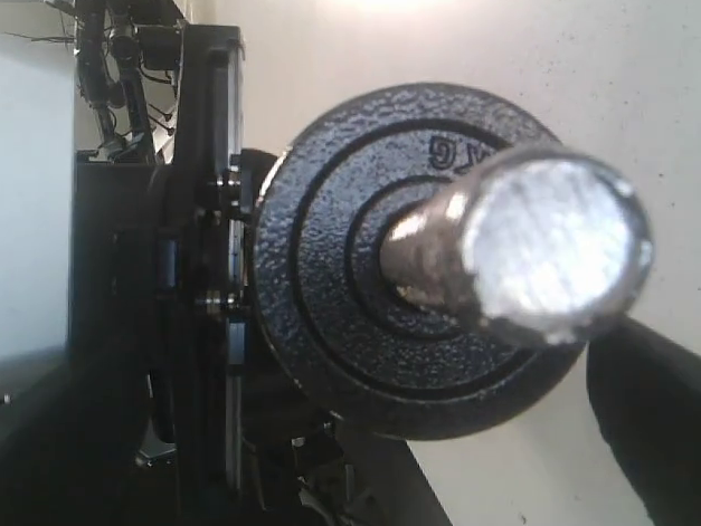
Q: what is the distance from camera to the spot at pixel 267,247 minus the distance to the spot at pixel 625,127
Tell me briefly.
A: -10.3 centimetres, approximately.
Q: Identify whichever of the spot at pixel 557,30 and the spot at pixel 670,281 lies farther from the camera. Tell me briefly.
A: The spot at pixel 557,30 lies farther out.
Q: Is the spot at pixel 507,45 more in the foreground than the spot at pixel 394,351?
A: Nope
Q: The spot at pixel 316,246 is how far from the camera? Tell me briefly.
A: Roughly 9.7 centimetres.
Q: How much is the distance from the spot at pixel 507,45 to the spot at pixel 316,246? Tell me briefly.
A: Straight line: 20.2 centimetres.
